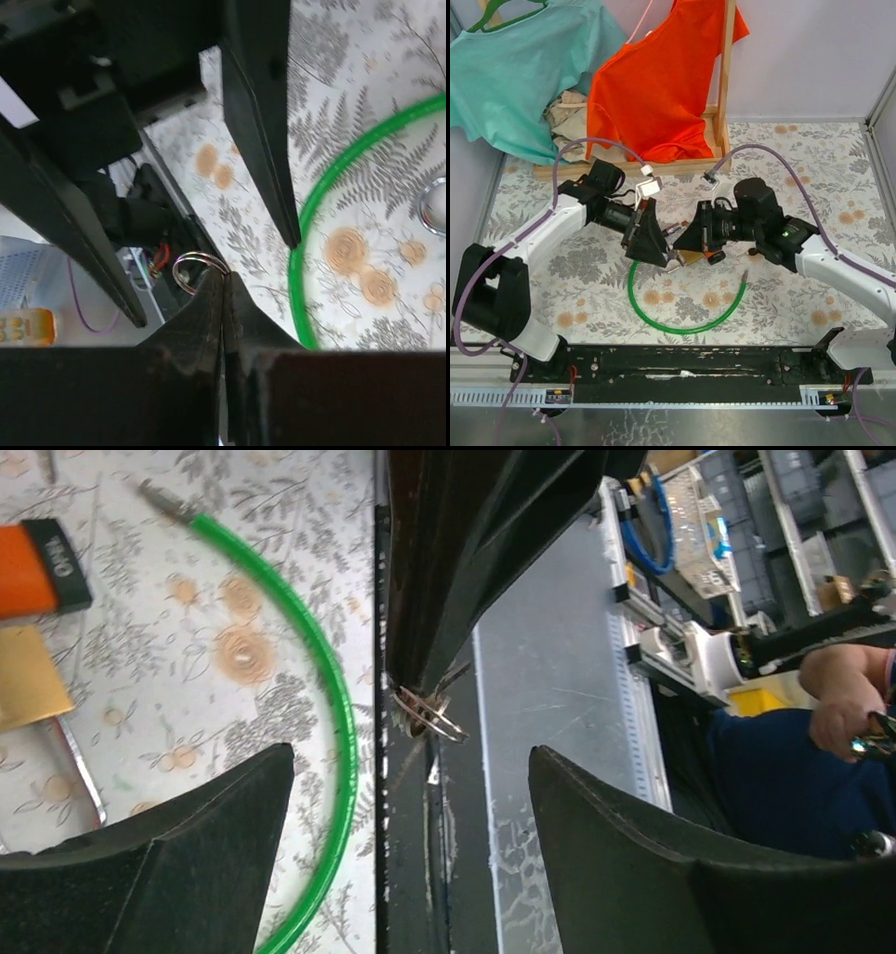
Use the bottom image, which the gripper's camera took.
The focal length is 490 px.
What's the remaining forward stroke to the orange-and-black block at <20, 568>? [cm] About 11.0 cm along the axis.
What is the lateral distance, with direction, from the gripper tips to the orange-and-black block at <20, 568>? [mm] Estimate: 187 mm left.
